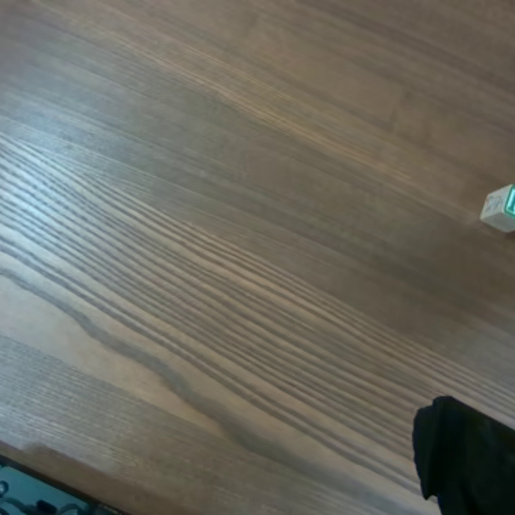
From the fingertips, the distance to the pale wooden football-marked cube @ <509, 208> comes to 17 inches.
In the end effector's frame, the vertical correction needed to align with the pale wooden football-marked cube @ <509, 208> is 3 inches down.
